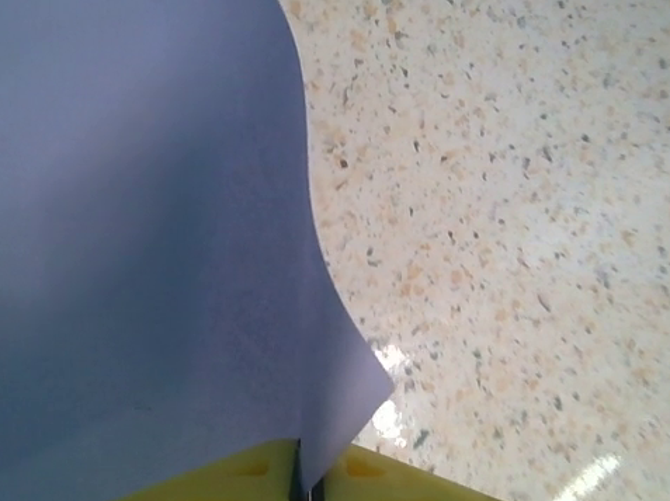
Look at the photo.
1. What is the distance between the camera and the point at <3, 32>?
9.7 centimetres
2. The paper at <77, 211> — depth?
10.1 centimetres
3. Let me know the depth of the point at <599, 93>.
17.5 centimetres
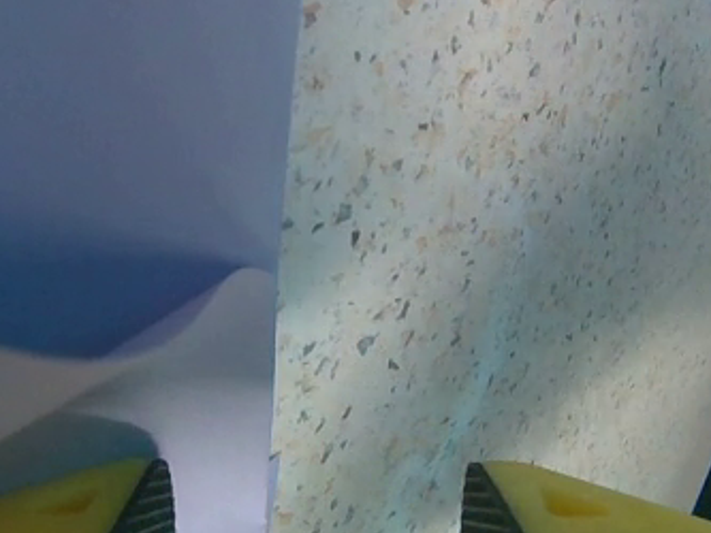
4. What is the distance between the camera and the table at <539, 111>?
14.8 centimetres
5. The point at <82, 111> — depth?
7.1 centimetres
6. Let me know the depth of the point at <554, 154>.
16.1 centimetres
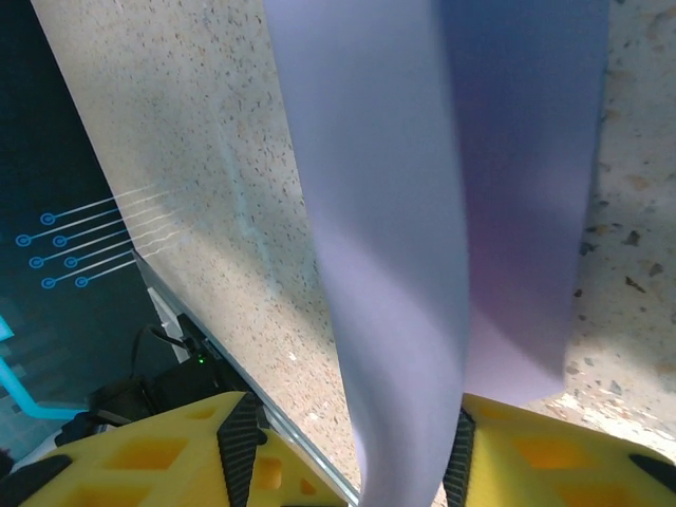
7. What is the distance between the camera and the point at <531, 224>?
9.3 centimetres
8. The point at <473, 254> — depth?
10.7 centimetres
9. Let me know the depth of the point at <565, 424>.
7.1 centimetres
